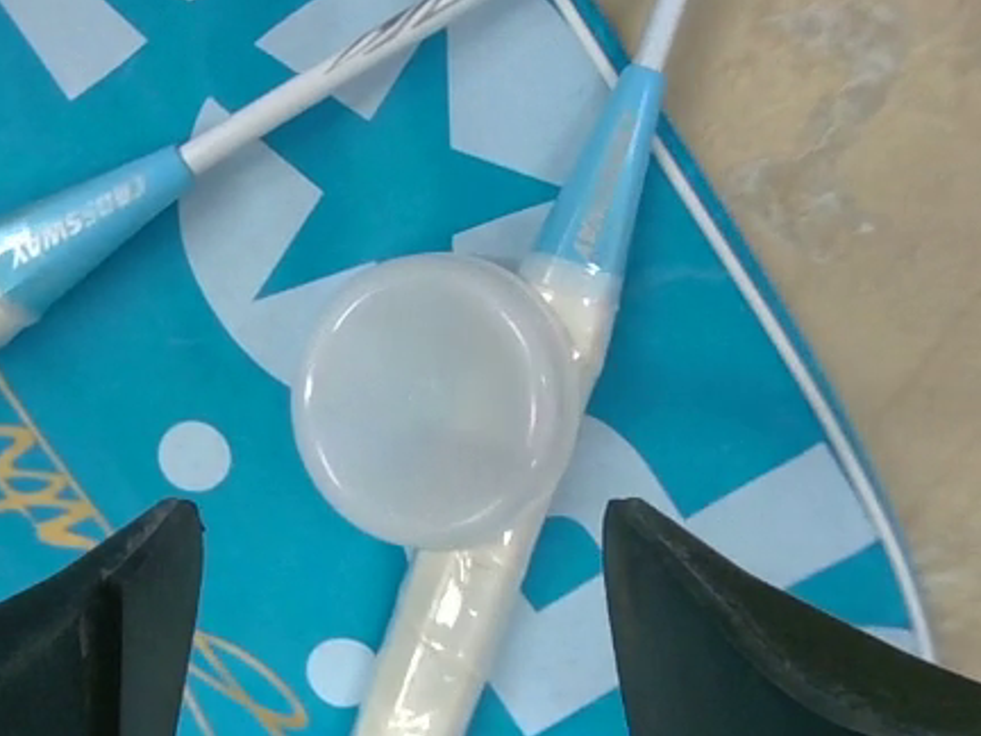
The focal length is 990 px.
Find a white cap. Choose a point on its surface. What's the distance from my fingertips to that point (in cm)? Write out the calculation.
Where the fingertips would meet: pixel (402, 517), depth ≈ 15.0 cm
White cap: pixel (439, 394), depth ≈ 21.8 cm
Ahead = object depth - fingertip depth = 21.8 - 15.0 = 6.8 cm
Right of the fingertips ≈ 0.7 cm
Down from the fingertips ≈ -2.0 cm
Total distance = √(ahead² + right² + down²) = √(6.8² + 0.7² + (-2.0)²) = 7.1 cm
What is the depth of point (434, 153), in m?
0.222
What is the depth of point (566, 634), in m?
0.247
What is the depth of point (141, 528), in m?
0.129
